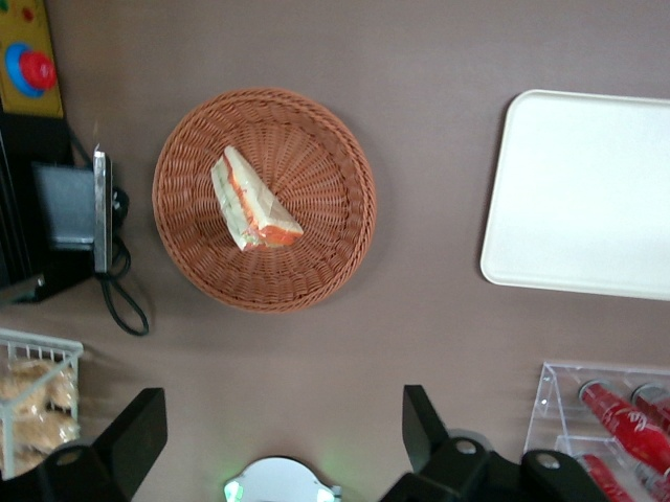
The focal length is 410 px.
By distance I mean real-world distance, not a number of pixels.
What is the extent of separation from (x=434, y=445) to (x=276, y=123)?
49.7 cm

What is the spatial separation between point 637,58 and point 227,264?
1.982 ft

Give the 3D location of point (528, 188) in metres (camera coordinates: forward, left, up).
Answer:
(0.557, -0.262, 0.093)

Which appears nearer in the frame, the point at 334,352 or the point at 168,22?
the point at 168,22

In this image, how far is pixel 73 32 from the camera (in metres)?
0.535

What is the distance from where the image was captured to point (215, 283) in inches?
22.56

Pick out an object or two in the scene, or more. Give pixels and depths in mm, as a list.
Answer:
- sandwich [250, 203]: 477 mm
- cream tray [586, 188]: 553 mm
- round reddish-brown wicker basket [324, 261]: 578 mm
- red button [30, 74]: 484 mm

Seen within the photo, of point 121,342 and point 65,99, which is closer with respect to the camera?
point 65,99

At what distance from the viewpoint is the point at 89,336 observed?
65.5 centimetres

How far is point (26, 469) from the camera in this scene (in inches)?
25.89

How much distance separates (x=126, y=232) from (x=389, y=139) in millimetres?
411

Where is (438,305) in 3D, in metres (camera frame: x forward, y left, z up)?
(0.612, -0.151, -0.075)

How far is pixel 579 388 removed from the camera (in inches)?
25.02

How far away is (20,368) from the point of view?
2.108 ft

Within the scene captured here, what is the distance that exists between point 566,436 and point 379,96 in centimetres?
60.2

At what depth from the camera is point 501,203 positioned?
564 millimetres

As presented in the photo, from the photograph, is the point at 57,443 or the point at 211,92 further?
the point at 57,443

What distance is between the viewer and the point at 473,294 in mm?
604
